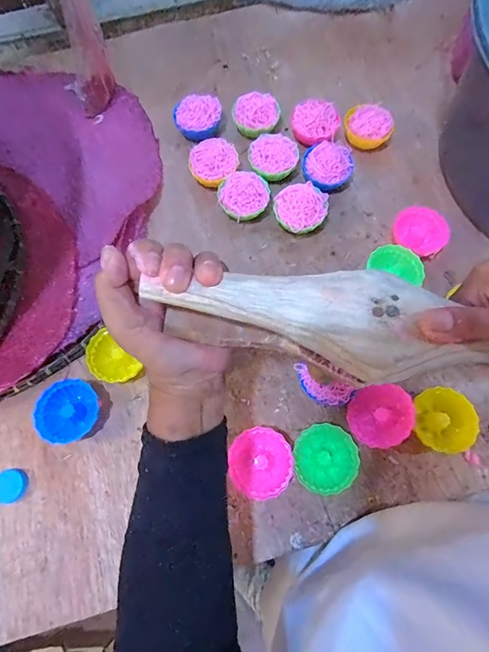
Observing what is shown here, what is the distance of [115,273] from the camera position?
0.809 feet

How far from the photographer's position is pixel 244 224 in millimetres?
475

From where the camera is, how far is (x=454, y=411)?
0.38 metres

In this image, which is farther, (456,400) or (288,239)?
(288,239)

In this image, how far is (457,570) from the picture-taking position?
23.0 centimetres

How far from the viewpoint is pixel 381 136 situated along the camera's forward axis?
485 millimetres

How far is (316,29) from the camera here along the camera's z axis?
580 mm

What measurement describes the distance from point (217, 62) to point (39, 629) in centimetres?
69.5

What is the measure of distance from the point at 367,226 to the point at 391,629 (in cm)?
39.5

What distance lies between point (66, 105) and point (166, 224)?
0.768 ft

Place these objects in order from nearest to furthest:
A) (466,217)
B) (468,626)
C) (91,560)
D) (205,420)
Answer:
(468,626)
(205,420)
(91,560)
(466,217)

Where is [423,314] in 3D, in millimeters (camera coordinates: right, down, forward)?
(104, -7, 226)

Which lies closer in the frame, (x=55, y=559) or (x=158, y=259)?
(x=158, y=259)

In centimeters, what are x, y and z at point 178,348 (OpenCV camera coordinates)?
(-4.5, 1.6, 26.7)

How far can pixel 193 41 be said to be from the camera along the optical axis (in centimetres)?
57.1

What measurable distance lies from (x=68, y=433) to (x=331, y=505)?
26.6 cm

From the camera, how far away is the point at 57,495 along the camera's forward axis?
37.8 centimetres

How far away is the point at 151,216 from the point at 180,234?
0.141ft

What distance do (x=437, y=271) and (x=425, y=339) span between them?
270mm

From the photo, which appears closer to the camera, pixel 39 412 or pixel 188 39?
pixel 39 412

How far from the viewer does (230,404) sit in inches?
15.85

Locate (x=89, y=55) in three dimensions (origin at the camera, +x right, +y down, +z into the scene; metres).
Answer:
(-0.195, -0.340, 0.488)

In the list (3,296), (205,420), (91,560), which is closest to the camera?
(205,420)
